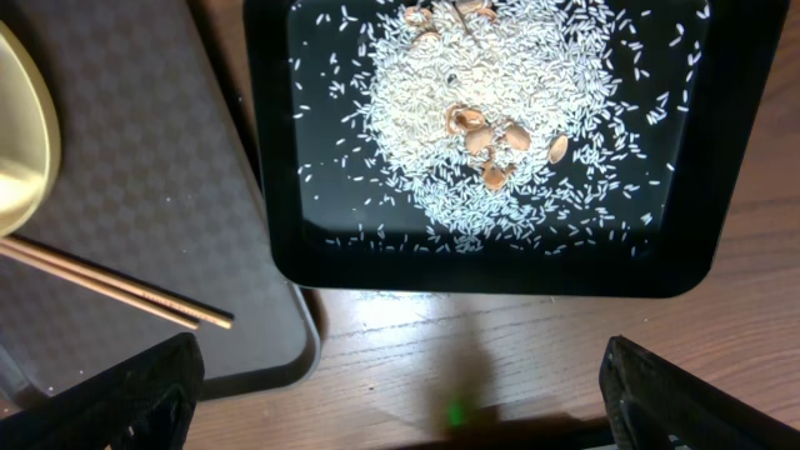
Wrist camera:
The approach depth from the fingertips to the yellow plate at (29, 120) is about 209mm.
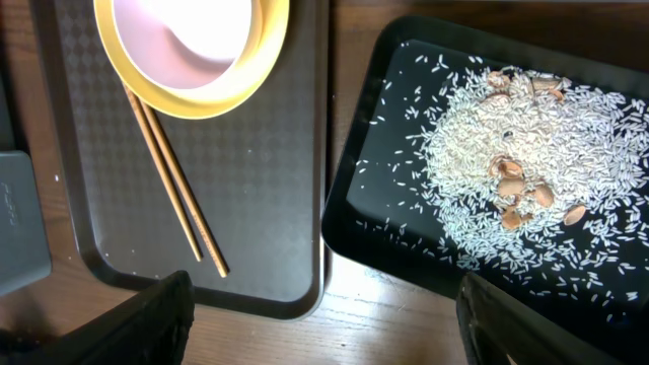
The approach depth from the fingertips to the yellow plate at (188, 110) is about 229mm.
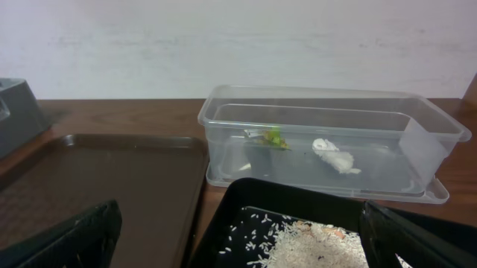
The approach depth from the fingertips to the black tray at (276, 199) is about 163mm.
